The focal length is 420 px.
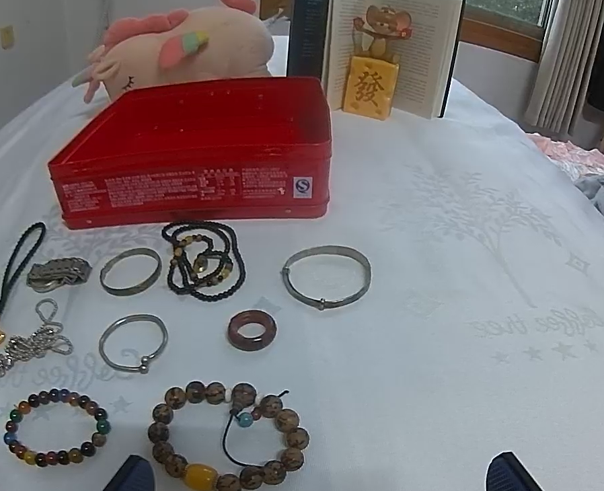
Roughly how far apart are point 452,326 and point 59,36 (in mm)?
2173

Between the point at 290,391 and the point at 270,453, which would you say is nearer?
the point at 270,453

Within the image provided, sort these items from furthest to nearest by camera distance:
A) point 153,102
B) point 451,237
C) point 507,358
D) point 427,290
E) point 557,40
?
1. point 557,40
2. point 153,102
3. point 451,237
4. point 427,290
5. point 507,358

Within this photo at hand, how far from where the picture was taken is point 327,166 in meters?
0.327

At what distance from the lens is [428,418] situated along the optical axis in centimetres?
19.8

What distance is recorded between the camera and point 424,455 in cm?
18.1

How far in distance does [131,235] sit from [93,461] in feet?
0.661

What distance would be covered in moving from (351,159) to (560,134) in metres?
2.192

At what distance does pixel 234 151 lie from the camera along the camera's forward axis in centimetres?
31.2

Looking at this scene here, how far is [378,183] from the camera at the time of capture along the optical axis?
0.408 metres

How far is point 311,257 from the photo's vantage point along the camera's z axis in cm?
30.7

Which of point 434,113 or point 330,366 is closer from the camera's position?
point 330,366

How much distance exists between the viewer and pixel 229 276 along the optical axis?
28.9cm

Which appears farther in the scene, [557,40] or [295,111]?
[557,40]

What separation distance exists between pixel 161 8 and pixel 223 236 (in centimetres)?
188.7

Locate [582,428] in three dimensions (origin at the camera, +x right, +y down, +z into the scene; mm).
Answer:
(171, 101, 189)

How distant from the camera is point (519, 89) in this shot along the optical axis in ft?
6.576

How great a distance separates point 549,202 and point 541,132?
201.3cm

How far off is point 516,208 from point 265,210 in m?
0.256

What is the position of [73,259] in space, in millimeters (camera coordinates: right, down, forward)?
(-179, 3, 290)

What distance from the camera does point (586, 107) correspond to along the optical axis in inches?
76.07

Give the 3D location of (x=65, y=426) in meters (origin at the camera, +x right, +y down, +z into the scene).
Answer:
(-0.136, 0.094, 0.189)

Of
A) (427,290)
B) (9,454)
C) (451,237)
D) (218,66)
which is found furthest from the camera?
(218,66)
